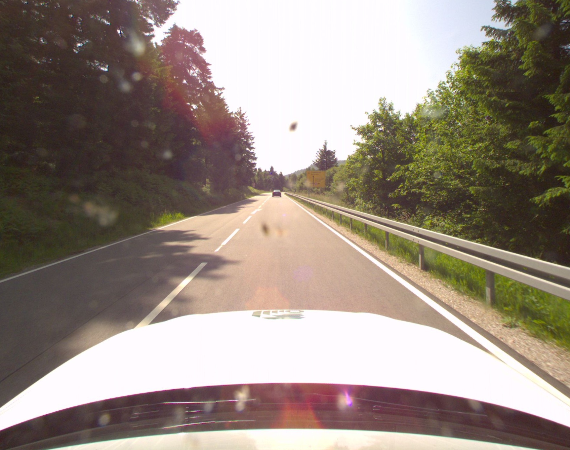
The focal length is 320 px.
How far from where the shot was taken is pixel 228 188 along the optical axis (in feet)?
172

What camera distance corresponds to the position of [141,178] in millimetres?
21973

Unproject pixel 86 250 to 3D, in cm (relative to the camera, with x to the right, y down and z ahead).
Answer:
(-540, 68, 862)

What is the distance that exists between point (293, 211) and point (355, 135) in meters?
9.89

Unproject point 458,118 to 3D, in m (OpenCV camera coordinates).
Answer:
(8.90, -5.44, 16.39)

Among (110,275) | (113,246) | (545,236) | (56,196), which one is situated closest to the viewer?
(110,275)

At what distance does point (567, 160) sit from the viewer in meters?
7.50

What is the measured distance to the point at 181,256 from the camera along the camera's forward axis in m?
7.40

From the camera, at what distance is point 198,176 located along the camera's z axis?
35382mm

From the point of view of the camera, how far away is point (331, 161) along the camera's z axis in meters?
73.2

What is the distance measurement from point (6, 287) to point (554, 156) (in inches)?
445

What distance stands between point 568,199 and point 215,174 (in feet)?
125

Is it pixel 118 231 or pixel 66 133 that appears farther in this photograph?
pixel 66 133

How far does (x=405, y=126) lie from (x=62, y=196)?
21438 millimetres

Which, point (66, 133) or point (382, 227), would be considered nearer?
point (382, 227)

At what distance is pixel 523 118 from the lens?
34.2ft

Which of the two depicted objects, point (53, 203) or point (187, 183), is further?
point (187, 183)

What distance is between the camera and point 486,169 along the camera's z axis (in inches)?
463

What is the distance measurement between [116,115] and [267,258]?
17.5 meters

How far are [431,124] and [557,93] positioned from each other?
9.05m

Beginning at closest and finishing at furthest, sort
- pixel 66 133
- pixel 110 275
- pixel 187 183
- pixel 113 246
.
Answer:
1. pixel 110 275
2. pixel 113 246
3. pixel 66 133
4. pixel 187 183

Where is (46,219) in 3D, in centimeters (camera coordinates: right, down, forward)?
(-813, -18, 1065)

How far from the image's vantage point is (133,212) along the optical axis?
55.6 ft
